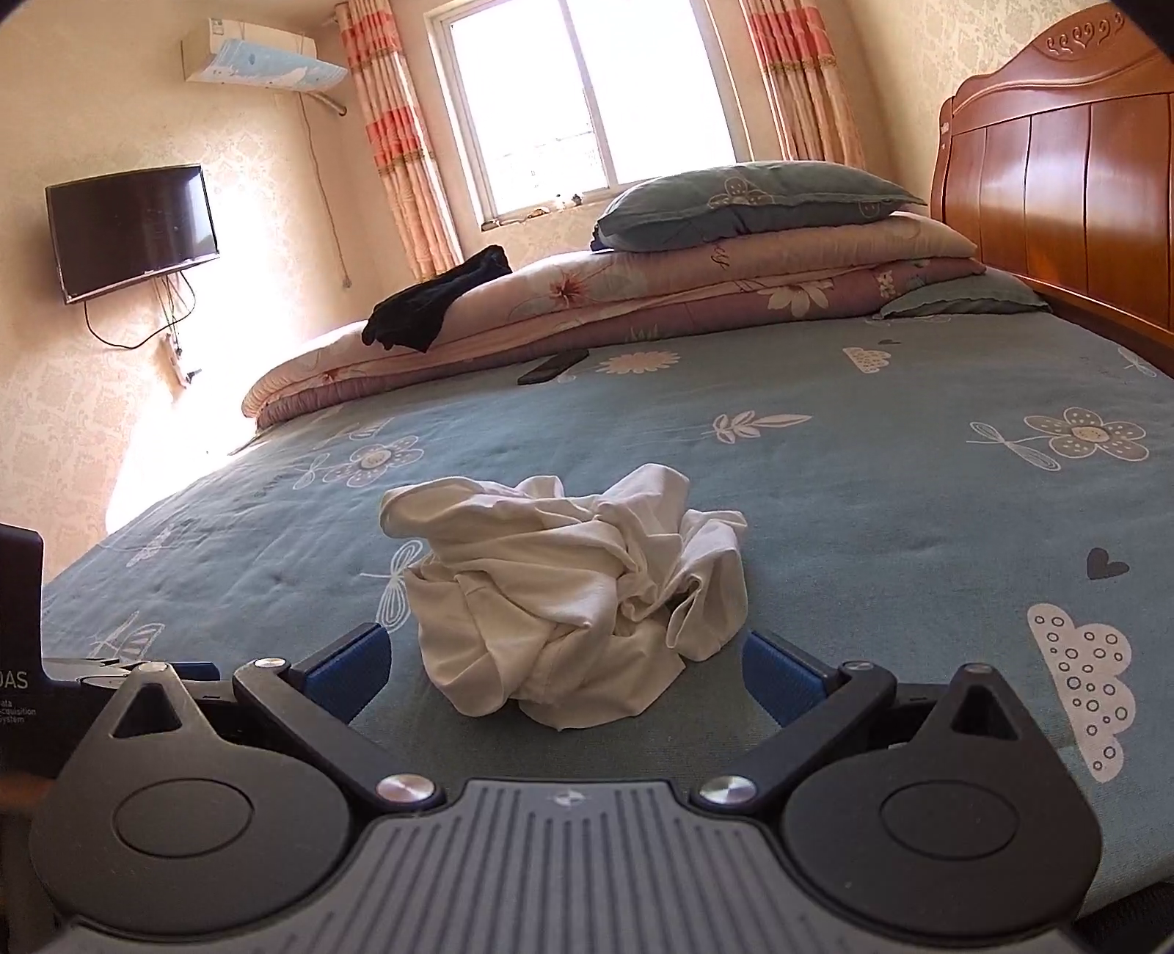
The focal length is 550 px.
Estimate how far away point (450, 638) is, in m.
0.309
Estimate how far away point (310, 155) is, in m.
2.197
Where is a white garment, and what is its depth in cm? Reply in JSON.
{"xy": [569, 607], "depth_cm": 28.3}
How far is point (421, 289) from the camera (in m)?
1.164
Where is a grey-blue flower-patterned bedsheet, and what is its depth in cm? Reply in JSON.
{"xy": [947, 492], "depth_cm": 37.6}
